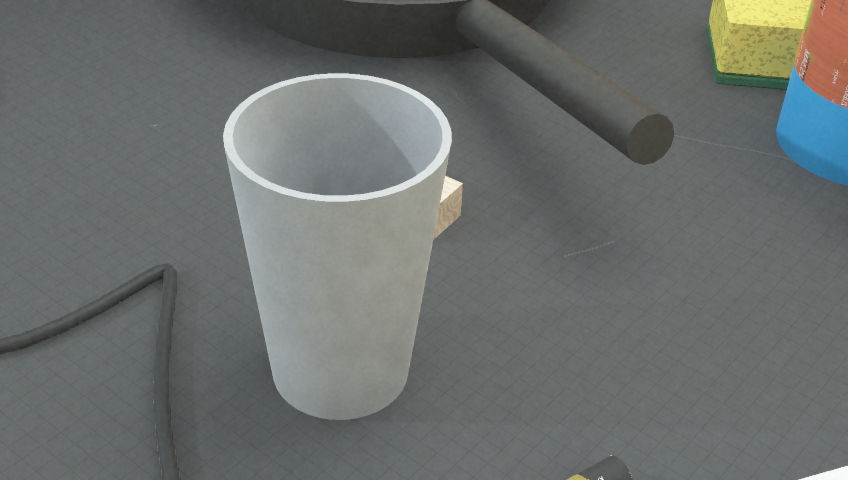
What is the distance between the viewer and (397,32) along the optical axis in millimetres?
614

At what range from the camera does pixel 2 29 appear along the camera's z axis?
2.119 ft

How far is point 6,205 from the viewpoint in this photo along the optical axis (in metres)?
0.53

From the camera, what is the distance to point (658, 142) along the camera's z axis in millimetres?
471

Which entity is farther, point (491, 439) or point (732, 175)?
point (732, 175)

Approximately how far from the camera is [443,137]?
38.5cm

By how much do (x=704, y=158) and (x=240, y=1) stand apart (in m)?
0.27

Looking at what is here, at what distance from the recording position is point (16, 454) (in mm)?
415

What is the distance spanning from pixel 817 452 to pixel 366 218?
194mm

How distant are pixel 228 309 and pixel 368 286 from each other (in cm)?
11.2

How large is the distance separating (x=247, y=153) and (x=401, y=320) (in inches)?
3.08

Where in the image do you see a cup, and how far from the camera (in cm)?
(333, 247), 37.0 cm

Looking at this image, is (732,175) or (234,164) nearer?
(234,164)

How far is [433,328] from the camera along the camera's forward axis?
474mm

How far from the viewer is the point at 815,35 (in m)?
0.54

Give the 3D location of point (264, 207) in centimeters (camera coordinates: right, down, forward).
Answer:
(-5.0, -1.0, 36.7)

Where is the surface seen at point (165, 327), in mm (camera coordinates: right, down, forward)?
(-101, 34, 460)

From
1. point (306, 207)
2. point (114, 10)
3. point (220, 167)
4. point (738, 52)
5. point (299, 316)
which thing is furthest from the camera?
point (114, 10)
